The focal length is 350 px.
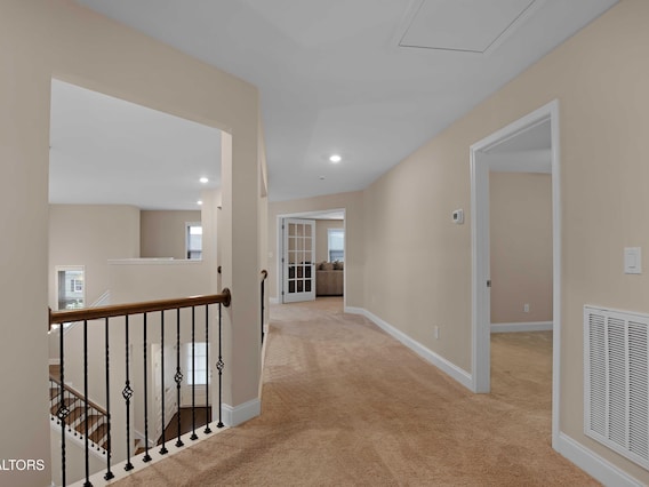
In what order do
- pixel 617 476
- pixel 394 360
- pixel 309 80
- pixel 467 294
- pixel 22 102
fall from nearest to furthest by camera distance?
pixel 22 102 → pixel 617 476 → pixel 309 80 → pixel 467 294 → pixel 394 360

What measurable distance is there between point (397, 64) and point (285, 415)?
2529 mm

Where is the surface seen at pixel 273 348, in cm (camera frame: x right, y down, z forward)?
(-64, 131, 439)

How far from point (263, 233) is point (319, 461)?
3.05 metres

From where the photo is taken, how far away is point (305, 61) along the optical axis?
222 centimetres

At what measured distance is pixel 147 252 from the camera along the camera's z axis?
9.22 m

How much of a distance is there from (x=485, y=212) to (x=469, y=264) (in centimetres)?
47

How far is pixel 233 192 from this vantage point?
243cm

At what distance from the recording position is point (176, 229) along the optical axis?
9.38 meters

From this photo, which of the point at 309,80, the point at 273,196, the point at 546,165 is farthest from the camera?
the point at 273,196

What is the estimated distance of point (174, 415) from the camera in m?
7.69

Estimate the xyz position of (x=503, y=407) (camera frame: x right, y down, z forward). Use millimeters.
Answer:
(1350, 1243, 2746)

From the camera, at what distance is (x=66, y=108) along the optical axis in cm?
280

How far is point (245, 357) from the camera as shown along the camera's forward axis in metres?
2.49

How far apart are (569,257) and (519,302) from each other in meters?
3.67

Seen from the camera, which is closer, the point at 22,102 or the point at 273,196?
the point at 22,102

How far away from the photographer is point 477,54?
7.21 ft

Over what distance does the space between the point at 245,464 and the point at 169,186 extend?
553 cm

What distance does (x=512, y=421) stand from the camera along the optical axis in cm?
252

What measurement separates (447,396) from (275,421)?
4.71ft

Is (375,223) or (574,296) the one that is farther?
(375,223)

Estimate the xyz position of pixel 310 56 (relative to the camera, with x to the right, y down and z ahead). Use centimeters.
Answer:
(-9, -114, 216)
